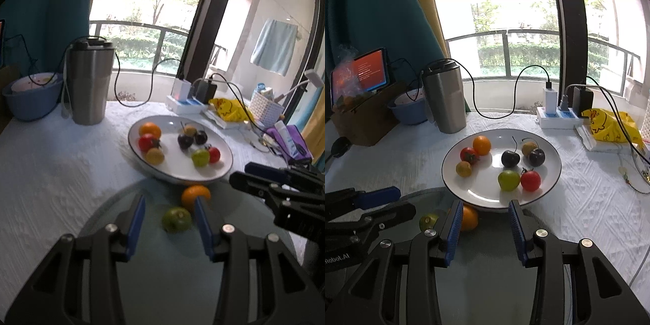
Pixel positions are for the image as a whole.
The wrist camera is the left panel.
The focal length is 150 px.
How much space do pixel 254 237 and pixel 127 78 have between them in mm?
1850

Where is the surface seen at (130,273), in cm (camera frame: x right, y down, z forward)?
(-3.2, 10.8, 11.8)

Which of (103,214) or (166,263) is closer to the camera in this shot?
(166,263)

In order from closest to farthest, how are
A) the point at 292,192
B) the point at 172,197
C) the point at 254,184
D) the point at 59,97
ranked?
the point at 292,192 < the point at 254,184 < the point at 172,197 < the point at 59,97

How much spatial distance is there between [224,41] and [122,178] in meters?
2.442

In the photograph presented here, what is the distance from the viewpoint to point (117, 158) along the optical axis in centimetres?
22.9

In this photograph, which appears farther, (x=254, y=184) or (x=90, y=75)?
(x=90, y=75)

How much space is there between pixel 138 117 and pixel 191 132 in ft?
0.418

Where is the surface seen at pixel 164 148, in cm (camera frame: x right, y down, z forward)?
(0.4, -2.5, 26.4)

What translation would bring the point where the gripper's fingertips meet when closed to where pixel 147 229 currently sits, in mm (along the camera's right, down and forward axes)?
(-22, 41, 27)

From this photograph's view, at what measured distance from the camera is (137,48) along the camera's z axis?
4.744 ft

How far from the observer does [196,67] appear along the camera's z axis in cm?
42.7

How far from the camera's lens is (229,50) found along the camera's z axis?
5.209ft

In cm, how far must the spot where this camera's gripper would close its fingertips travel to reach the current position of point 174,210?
2.7

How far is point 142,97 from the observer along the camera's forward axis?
1.732 m

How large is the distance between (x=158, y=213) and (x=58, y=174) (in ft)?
0.485

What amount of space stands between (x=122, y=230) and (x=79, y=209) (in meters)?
0.109

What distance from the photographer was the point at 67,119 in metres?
0.271

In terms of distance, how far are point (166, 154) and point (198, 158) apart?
0.055m

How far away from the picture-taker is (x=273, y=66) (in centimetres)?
102.8

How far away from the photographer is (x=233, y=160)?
0.949ft

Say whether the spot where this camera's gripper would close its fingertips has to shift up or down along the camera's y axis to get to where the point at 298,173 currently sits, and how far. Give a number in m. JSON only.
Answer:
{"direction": "up", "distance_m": 0.020}

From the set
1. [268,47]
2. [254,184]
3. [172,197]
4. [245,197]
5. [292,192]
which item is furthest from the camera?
[268,47]

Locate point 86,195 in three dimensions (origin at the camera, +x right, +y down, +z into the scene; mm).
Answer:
(-95, 41, 171)

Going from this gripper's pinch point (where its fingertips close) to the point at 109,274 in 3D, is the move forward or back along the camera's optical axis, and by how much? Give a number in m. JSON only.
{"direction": "back", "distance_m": 0.081}

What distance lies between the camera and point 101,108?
10.74 inches

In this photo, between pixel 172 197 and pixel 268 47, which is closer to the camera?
pixel 172 197
